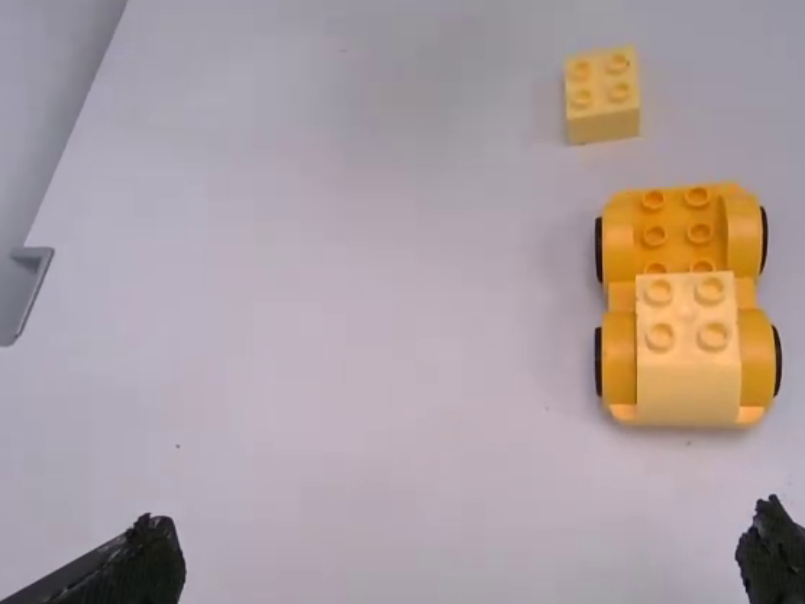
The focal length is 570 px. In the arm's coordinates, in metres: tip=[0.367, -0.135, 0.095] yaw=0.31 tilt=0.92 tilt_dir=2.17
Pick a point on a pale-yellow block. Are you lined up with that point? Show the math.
Pale-yellow block: pixel (688, 344)
Where the gripper would land if lowered straight down: (575, 567)
Gap right in the image ≈ 0.049 m
Gap up in the image ≈ 0.066 m
Image right, in the arm's axes = (cos(yaw), sin(yaw)) = (cos(0.31), sin(0.31)) = (0.952, 0.305)
Image up, in the arm's axes = (-sin(yaw), cos(yaw)) = (-0.305, 0.952)
Move = gap right · image right + gap up · image up = 0.049 · (0.952, 0.305) + 0.066 · (-0.305, 0.952) = (0.027, 0.078) m
Target = tip + move = (0.367, -0.135) + (0.027, 0.078) = (0.394, -0.057) m
Distance to move = √(0.027² + 0.078²) = 0.083 m
Lined up (within 0.02 m)? 0.083 ≥ 0.02, so no
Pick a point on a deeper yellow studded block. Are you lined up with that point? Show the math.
Deeper yellow studded block: pixel (601, 80)
Where the gripper would land if lowered straight down: (575, 567)
Gap right in the image ≈ 0.035 m
Gap up in the image ≈ 0.201 m
Image right, in the arm's axes = (cos(yaw), sin(yaw)) = (cos(0.31), sin(0.31)) = (0.952, 0.305)
Image up, in the arm's axes = (-sin(yaw), cos(yaw)) = (-0.305, 0.952)
Move = gap right · image right + gap up · image up = 0.035 · (0.952, 0.305) + 0.201 · (-0.305, 0.952) = (-0.028, 0.202) m
Target = tip + move = (0.367, -0.135) + (-0.028, 0.202) = (0.339, 0.067) m
Distance to move = √((-0.028)² + 0.202²) = 0.204 m
Lined up (within 0.02 m)? 0.204 ≥ 0.02, so no
